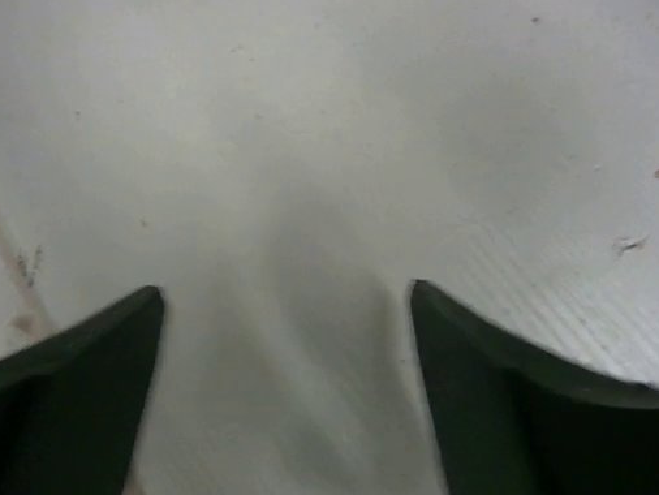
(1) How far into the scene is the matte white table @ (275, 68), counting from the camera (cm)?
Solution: 19.8 cm
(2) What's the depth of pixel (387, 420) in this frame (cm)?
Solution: 17.0 cm
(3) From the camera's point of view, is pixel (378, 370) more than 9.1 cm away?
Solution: Yes
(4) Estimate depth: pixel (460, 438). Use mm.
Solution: 103 mm
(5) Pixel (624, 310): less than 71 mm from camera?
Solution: No
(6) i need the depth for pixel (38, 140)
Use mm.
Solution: 206 mm
